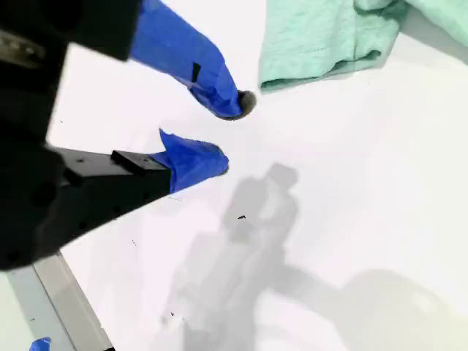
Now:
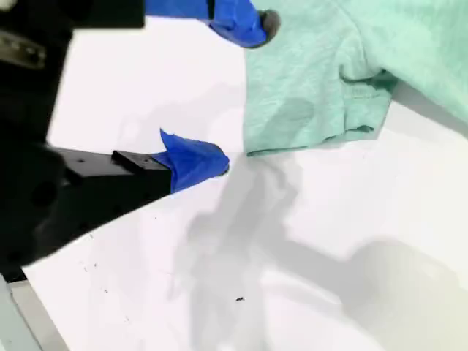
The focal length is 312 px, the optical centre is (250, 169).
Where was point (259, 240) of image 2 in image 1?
[268, 187]
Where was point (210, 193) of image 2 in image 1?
[228, 147]
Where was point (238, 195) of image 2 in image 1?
[254, 149]
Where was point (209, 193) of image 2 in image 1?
[227, 147]
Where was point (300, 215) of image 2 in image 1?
[310, 164]
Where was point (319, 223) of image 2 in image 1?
[326, 170]
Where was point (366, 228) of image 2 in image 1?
[369, 173]
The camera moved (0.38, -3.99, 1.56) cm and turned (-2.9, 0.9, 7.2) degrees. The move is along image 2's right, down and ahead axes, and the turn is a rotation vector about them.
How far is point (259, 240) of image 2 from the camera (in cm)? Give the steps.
In image 1: (268, 187)
Lens distortion: too large to triangulate
Depth by eye ≈ 16.4 cm
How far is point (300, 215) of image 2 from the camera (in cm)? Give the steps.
In image 1: (310, 164)
Lens distortion: too large to triangulate
Depth by eye ≈ 15.3 cm
